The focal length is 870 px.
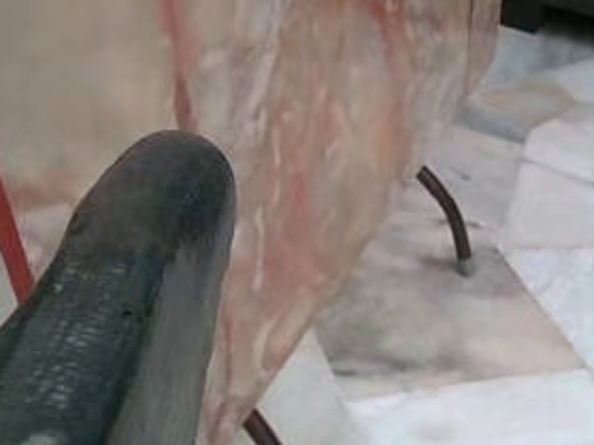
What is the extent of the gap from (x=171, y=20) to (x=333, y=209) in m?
0.337

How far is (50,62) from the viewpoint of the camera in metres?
0.428

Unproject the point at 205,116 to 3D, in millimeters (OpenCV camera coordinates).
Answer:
(-59, -70, 565)

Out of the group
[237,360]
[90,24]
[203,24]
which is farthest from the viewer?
[237,360]

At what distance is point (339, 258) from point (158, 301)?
2.583 ft

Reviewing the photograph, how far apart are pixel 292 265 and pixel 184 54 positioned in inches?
10.88

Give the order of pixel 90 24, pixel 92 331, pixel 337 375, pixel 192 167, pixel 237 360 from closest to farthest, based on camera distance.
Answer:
pixel 92 331, pixel 192 167, pixel 90 24, pixel 237 360, pixel 337 375

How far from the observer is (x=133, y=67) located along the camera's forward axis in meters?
0.486

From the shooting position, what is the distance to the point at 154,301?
7.1cm

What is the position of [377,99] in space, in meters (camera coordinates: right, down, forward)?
(0.079, -0.121, 0.834)

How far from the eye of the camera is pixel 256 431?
84.7cm

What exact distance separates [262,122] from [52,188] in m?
0.215

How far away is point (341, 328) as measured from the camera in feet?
3.713

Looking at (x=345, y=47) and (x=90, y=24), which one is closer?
(x=90, y=24)

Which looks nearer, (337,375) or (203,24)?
(203,24)

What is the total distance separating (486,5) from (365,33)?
404mm

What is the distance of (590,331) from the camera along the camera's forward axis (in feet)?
3.695

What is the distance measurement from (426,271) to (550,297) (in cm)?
17.4

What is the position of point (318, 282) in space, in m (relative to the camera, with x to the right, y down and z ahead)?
(0.021, 0.055, 0.819)

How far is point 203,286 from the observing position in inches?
3.71

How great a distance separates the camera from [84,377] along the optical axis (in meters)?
0.065

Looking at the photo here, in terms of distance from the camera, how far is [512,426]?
1.016 m
